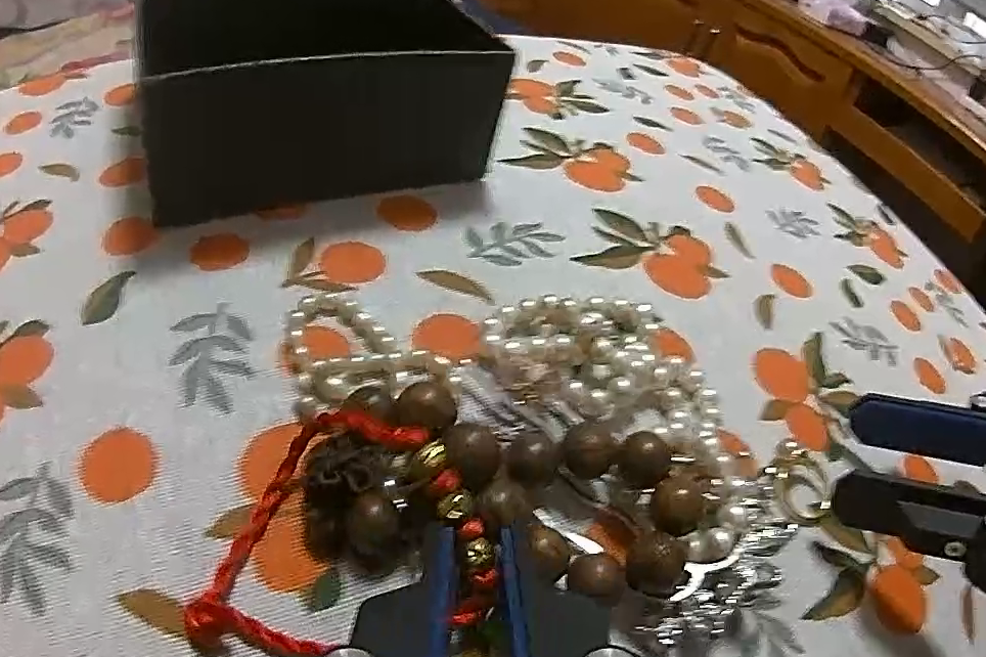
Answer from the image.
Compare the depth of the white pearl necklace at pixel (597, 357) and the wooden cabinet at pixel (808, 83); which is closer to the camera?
The white pearl necklace.
